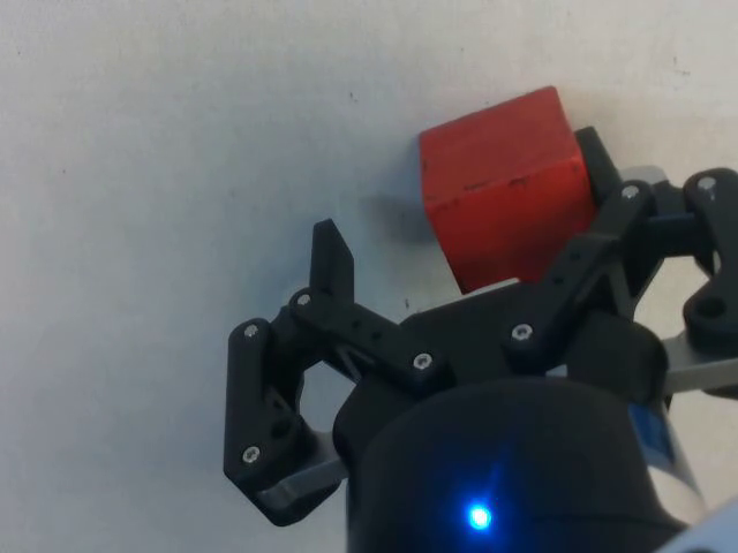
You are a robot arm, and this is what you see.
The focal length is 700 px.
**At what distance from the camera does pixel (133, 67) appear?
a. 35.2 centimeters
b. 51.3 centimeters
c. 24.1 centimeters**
c.

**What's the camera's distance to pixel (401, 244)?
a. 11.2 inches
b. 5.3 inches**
a.

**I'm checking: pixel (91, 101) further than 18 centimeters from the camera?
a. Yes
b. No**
a.

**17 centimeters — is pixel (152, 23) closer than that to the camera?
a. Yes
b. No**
b.

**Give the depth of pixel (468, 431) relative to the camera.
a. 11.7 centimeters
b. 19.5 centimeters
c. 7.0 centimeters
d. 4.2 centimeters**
a.

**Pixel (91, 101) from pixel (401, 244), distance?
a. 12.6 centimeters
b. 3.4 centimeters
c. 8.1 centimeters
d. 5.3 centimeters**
a.

